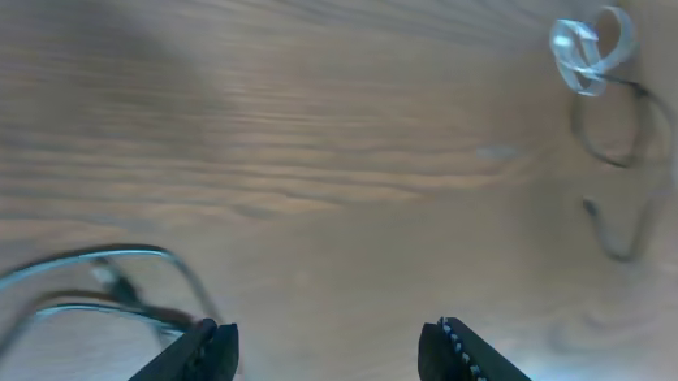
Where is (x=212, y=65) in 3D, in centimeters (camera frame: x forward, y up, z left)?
(36.2, 10.7, 10.9)

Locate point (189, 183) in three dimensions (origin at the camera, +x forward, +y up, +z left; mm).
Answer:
(330, 5, 118)

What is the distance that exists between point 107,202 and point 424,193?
0.303 m

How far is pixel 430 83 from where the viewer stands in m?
0.498

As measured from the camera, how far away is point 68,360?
0.266m

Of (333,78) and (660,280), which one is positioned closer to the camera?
(333,78)

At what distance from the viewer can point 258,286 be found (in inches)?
13.46

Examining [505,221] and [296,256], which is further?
[505,221]

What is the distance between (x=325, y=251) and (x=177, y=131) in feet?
0.530

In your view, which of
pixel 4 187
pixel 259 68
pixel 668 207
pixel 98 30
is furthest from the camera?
pixel 668 207

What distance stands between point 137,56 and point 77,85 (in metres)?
0.050

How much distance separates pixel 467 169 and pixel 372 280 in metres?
0.191

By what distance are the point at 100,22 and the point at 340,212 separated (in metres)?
0.250

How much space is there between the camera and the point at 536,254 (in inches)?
21.08

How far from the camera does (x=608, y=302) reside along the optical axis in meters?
0.597

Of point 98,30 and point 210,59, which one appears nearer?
point 98,30

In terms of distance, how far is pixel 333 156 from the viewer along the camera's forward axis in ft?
1.334

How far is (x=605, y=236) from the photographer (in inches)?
24.80

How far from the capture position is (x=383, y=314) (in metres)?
0.399

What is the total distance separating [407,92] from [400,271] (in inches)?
7.80

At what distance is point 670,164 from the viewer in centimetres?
80.1

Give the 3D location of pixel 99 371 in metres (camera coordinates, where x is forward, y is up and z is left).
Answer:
(0.274, -0.120, 0.159)

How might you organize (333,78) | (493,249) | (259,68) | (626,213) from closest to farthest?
(259,68), (333,78), (493,249), (626,213)
